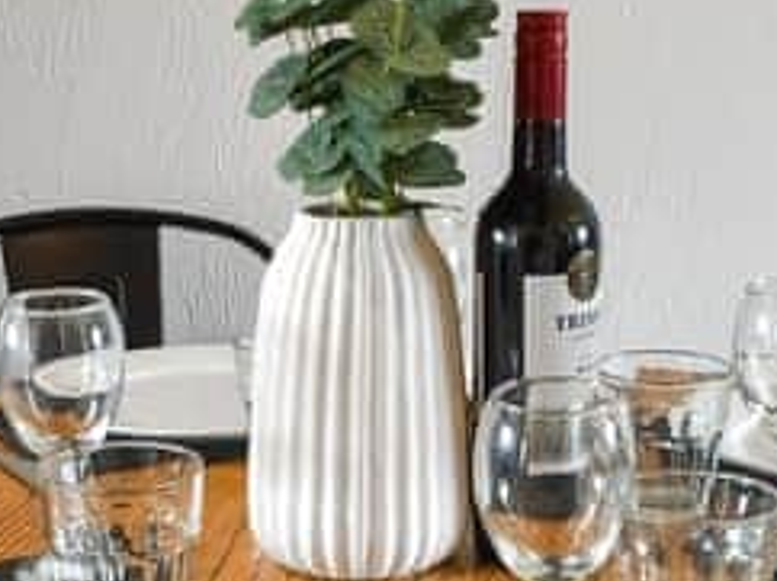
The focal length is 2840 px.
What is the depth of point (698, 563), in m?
1.44
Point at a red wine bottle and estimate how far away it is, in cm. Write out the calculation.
Pixel: (537, 232)
Edges: (534, 373), (544, 11)
Span in the image = √((544 − 534)² + (373 − 11)²) = 362 px
Actual span ≈ 19.6 cm
Depth = focal length × actual span ÷ span in the image = 2840 × 19.6 ÷ 362 = 153.8 cm
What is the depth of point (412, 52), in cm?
146.8
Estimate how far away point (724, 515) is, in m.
1.43
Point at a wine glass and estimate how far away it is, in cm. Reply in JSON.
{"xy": [550, 534], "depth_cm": 136.0}
